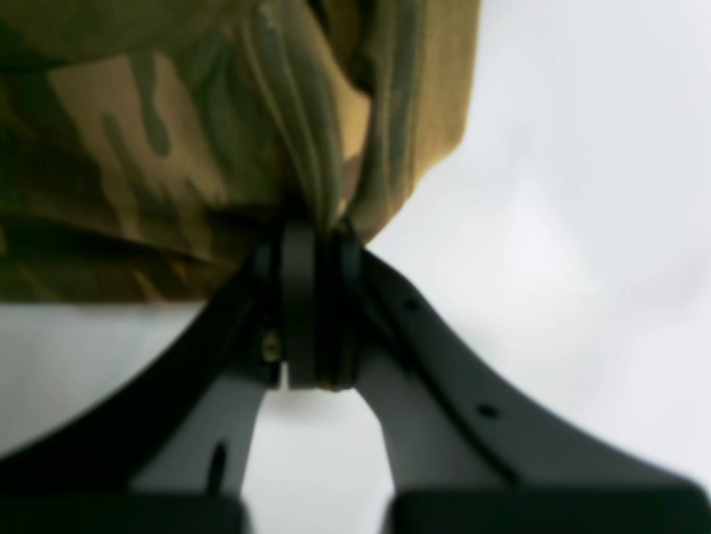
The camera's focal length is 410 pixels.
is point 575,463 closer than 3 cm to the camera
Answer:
nope
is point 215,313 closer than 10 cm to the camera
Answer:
yep
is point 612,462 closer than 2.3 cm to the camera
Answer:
nope
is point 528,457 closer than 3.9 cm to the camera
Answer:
nope
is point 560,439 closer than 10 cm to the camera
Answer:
yep
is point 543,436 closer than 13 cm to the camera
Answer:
yep
